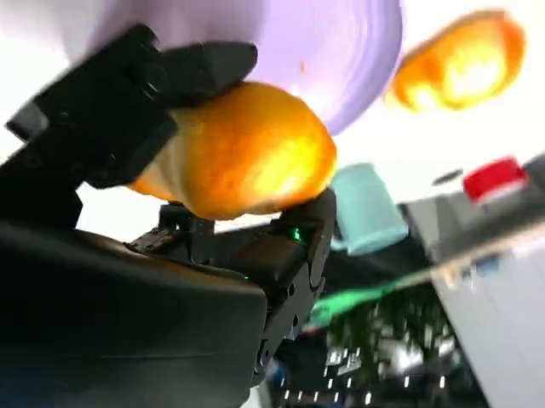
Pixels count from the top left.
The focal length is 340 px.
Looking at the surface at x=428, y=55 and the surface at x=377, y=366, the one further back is the surface at x=377, y=366.
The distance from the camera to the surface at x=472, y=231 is 79.9 inches.
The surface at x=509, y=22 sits 9.2 inches from the camera.
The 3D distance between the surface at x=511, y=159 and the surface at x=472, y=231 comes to 66.4 inches.
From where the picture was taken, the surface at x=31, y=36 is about 6.4 inches away.
